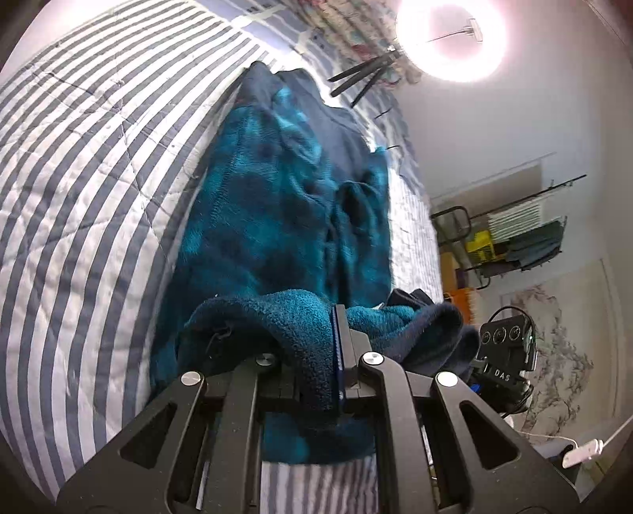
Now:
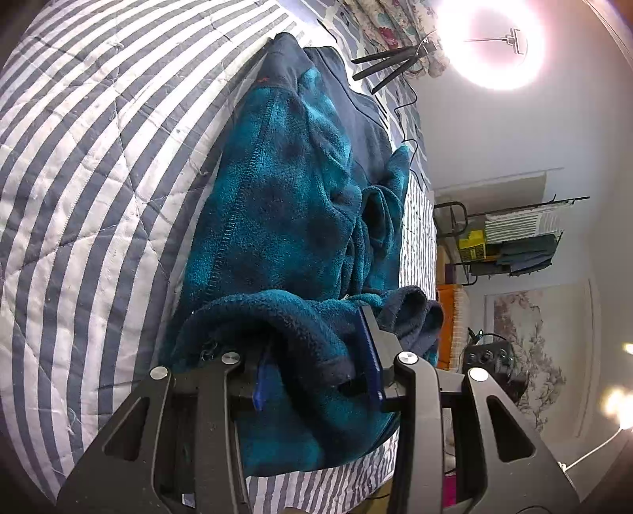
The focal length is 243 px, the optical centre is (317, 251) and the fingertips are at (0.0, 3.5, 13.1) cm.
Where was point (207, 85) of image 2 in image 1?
[194, 110]
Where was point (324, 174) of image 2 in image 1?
[294, 168]
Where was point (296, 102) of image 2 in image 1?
[268, 115]
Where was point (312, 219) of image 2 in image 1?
[286, 204]
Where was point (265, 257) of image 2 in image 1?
[247, 236]
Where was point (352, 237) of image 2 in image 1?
[332, 223]
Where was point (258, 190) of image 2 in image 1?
[237, 182]
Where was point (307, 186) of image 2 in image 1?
[280, 179]
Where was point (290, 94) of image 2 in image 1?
[262, 109]
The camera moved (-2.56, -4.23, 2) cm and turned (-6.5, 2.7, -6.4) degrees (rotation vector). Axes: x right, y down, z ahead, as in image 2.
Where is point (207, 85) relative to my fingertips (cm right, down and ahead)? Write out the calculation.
Same point in image 1: (194, 110)
Lens distortion: too large to triangulate
Depth by eye ≈ 15.8 cm
Right of the camera ≈ -9.5 cm
Down from the camera ≈ -14.4 cm
Offset = (right, down, depth) - fingertips = (-9.5, -14.4, 15.8) - (0.0, 3.5, 13.1) = (-9.5, -17.9, 2.7) cm
Is that point where the fingertips would close? no
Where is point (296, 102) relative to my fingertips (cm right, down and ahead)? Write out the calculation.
Same point in image 1: (268, 115)
Lens distortion: too large to triangulate
Depth by eye ≈ 17.9 cm
Right of the camera ≈ -1.8 cm
Down from the camera ≈ -12.8 cm
Offset = (right, down, depth) - fingertips = (-1.8, -12.8, 17.9) - (0.0, 3.5, 13.1) = (-1.8, -16.3, 4.8) cm
Is that point where the fingertips would close? no
